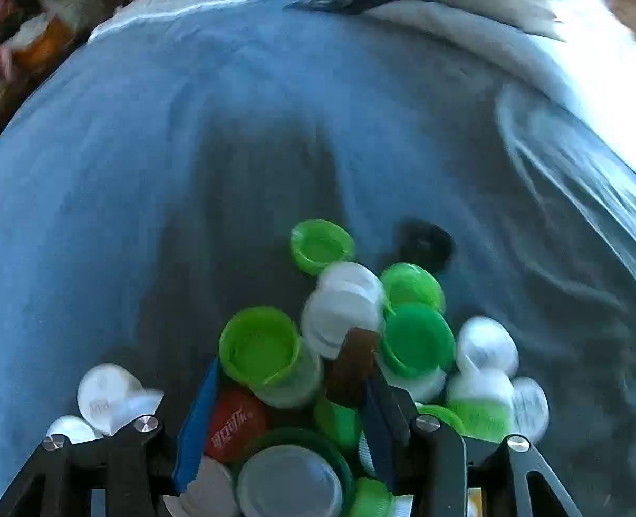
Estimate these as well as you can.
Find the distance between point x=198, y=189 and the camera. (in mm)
188
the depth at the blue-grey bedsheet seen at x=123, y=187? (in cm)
19
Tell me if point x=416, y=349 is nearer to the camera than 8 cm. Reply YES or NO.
NO.
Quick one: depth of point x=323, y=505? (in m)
0.08
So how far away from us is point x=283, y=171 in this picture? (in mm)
202
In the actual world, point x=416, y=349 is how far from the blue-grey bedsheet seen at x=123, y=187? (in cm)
20
